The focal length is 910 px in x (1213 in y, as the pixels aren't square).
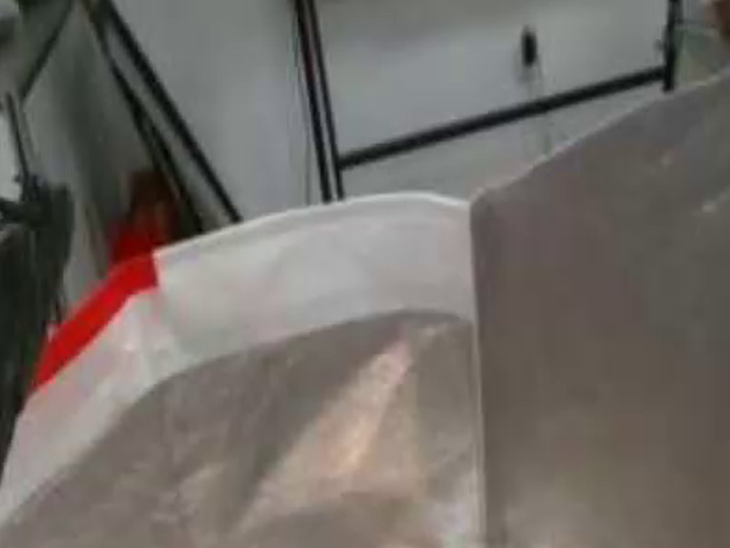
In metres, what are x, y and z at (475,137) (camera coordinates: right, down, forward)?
(0.366, -0.342, 2.976)

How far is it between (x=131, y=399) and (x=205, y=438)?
0.03 m

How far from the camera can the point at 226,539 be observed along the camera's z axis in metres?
0.29

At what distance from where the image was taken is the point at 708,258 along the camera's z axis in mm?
277

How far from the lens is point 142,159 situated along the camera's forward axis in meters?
2.87

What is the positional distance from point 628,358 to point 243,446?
0.12 m

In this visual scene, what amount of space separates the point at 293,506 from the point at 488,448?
0.07m

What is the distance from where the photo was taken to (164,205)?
2.74 metres

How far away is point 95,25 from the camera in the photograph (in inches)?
99.83

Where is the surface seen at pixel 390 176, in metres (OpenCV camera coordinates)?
(0.081, -0.241, 2.939)

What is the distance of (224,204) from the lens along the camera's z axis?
2.81 metres

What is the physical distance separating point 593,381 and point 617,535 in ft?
0.16

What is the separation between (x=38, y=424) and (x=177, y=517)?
0.177ft

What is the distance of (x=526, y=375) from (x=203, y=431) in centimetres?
9.8

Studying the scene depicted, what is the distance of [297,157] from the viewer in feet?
9.67

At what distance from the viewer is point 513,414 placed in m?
0.28

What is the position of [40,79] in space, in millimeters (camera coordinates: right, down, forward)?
(-687, -309, 1894)

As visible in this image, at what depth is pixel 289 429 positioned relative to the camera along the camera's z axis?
28.6 centimetres
